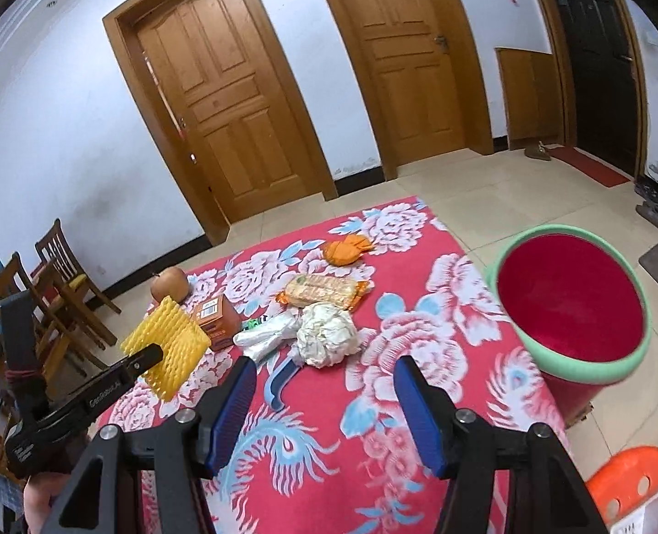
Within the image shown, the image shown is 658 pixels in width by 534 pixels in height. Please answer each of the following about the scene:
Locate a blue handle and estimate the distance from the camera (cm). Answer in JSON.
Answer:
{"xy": [282, 377], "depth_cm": 26.4}

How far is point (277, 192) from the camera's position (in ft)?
6.802

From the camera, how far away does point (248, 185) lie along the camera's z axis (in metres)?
2.029

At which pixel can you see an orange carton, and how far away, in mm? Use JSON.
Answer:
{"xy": [217, 317], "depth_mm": 297}

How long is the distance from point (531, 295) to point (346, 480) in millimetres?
382

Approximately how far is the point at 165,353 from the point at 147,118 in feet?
6.085

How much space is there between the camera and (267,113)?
171.7 cm

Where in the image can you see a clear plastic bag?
(265, 335)

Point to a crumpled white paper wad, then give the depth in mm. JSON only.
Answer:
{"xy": [327, 333], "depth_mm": 240}

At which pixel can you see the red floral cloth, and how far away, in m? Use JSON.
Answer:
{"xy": [323, 429], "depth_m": 0.209}

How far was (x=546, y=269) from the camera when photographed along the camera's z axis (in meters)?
0.334

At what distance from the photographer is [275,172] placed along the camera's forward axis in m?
1.989

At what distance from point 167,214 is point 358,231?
1837 millimetres

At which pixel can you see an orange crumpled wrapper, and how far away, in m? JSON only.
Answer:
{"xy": [346, 251], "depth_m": 0.367}

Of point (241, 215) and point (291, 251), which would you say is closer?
point (291, 251)

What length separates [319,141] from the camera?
1.706 m

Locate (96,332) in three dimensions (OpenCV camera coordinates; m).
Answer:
(-1.548, 0.399, 1.363)

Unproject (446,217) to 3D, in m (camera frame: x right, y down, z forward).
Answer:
(0.615, -0.269, 1.379)

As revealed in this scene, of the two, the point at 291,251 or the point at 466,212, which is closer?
the point at 291,251

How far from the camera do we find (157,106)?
1401 mm

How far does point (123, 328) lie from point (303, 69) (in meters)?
2.077

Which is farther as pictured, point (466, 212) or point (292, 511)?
point (466, 212)

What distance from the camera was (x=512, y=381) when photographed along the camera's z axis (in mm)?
184
